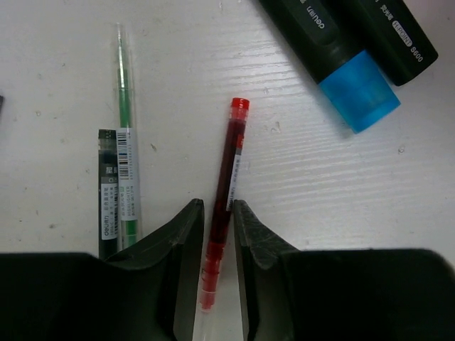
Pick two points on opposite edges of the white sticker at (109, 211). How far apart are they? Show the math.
True span ≈ 3.0 cm
Edges: (109, 184), (109, 239)
Span in pixels = 239 − 184 = 55 px
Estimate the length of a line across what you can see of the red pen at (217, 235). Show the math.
True span ≈ 12.0 cm
Edges: (204, 311), (241, 98)
Span in pixels = √((241 − 204)² + (311 − 98)²) = 216 px
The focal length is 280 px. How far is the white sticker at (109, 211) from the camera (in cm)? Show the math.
Distance = focal length × true span ÷ span in pixels = 280 × 3.0 ÷ 55 = 15.3 cm
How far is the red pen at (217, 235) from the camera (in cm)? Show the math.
Distance = focal length × true span ÷ span in pixels = 280 × 12.0 ÷ 216 = 15.6 cm
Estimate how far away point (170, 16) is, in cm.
14.5
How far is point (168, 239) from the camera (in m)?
0.090
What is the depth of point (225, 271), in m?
0.156
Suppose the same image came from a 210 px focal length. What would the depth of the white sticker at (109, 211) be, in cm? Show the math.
Distance = focal length × true span ÷ span in pixels = 210 × 3.0 ÷ 55 = 11.5 cm
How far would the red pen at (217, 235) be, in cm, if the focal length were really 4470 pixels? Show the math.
Distance = focal length × true span ÷ span in pixels = 4470 × 12.0 ÷ 216 = 248.3 cm
